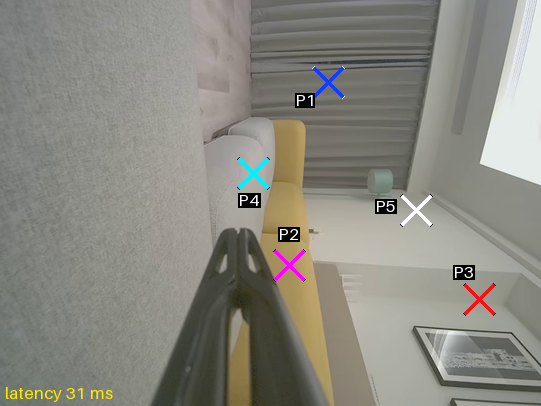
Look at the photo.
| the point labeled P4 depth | 1.12 metres |
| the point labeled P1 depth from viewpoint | 3.49 metres |
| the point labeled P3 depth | 2.13 metres |
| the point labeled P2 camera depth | 1.45 metres |
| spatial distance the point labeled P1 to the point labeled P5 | 1.81 metres |
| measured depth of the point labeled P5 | 3.18 metres |
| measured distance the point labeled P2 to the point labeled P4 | 0.58 metres |
